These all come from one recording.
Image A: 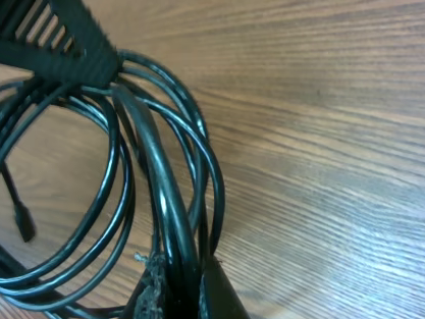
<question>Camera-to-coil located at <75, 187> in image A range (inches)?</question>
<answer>Looking through the camera, the coil located at <75, 187> in image A is about 14.8 in away.</answer>
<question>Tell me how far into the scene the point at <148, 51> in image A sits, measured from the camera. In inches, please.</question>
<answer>The distance between the camera and the point at <148, 51> in image A comes out to 16.7 in.</answer>
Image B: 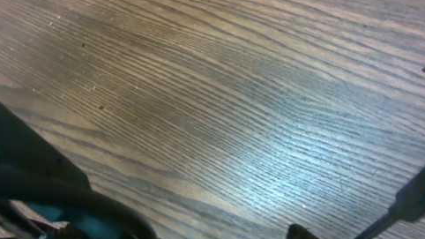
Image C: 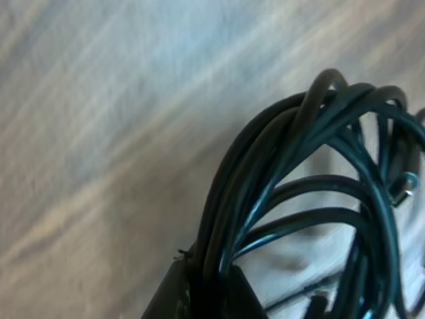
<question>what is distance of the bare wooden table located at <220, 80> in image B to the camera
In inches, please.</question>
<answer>Along the camera's viewing axis, the bare wooden table located at <220, 80> in image B is 8.9 in out.</answer>
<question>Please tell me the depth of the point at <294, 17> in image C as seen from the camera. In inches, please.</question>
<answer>From the lens, the point at <294, 17> in image C is about 9.0 in away.</answer>
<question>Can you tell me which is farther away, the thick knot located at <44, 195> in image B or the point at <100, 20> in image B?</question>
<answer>Between the thick knot located at <44, 195> in image B and the point at <100, 20> in image B, the one lying at greater depth is the point at <100, 20> in image B.</answer>
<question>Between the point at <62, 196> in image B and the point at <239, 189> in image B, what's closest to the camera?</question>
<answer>Depth-wise, of the point at <62, 196> in image B and the point at <239, 189> in image B, the nearer is the point at <62, 196> in image B.</answer>
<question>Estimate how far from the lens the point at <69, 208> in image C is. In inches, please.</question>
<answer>Looking through the camera, the point at <69, 208> in image C is about 9.4 in away.</answer>
